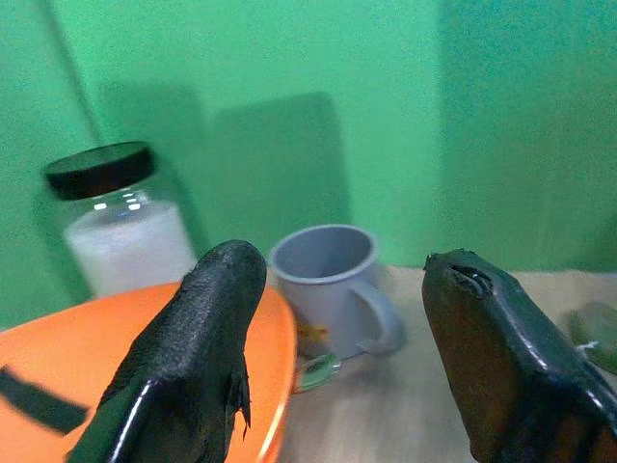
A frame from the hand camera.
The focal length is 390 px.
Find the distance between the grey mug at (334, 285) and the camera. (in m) ~0.256 m
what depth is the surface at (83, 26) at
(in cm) ~37.6 cm
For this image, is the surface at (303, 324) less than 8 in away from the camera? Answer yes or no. no
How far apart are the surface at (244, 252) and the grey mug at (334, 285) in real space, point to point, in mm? ~168 mm
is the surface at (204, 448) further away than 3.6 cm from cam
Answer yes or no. yes
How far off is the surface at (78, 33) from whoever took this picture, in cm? ~38.0 cm
